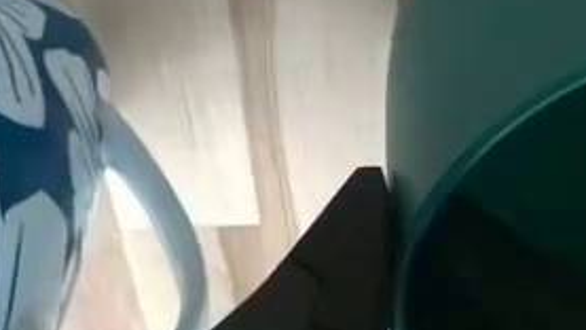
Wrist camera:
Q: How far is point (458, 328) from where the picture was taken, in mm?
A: 76 millimetres
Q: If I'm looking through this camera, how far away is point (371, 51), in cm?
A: 18.2 centimetres
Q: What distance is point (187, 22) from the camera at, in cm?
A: 17.9 centimetres
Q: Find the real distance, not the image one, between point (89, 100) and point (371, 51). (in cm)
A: 7.2 centimetres
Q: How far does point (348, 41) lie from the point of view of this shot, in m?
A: 0.180 metres
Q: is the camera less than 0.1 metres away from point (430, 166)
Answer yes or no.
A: Yes
